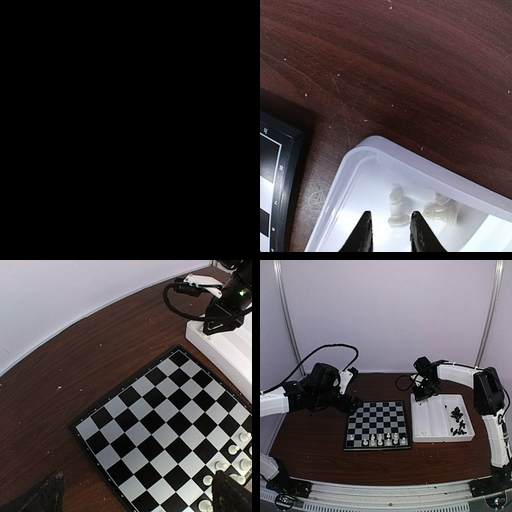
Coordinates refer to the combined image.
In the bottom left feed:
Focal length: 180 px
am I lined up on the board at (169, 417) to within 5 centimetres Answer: No.
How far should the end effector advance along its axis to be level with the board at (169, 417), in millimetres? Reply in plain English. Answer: Moving straight along its axis, the tool tip reaches the level of the board at (169, 417) after 185 millimetres.
